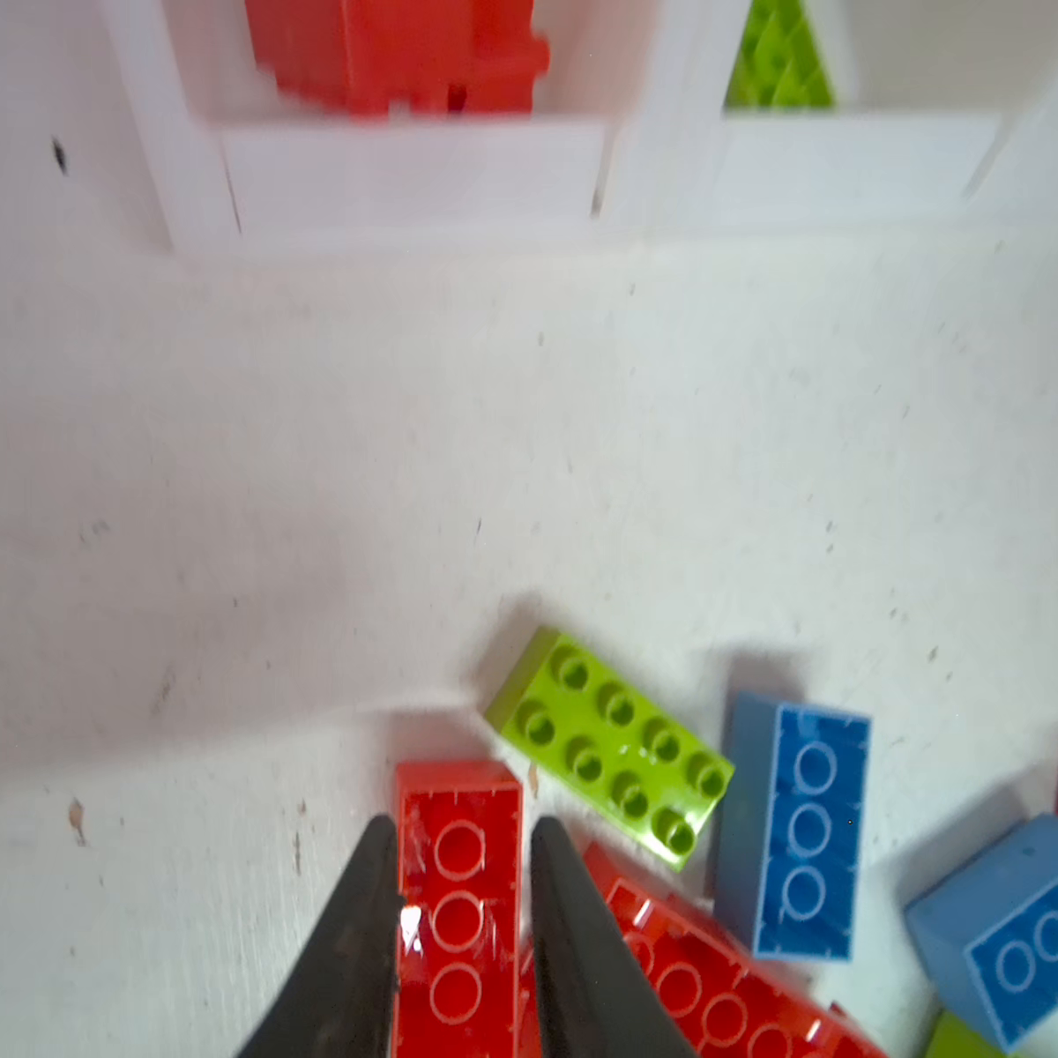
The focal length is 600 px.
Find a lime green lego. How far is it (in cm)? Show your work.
Pixel: (584, 725)
Edge pixels: (576, 792), (649, 700)
Size in pixels = √((649 − 576)² + (792 − 700)²) = 117 px
Actual size ≈ 3.1 cm
Depth = focal length × actual size ÷ size in pixels = 600 × 3.1 ÷ 117 = 15.9 cm
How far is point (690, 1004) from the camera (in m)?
0.158
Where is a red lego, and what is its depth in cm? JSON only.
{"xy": [461, 802], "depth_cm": 15.1}
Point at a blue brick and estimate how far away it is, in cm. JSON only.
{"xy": [1031, 920], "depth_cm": 18.1}
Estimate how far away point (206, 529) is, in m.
0.164
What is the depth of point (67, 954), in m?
0.151
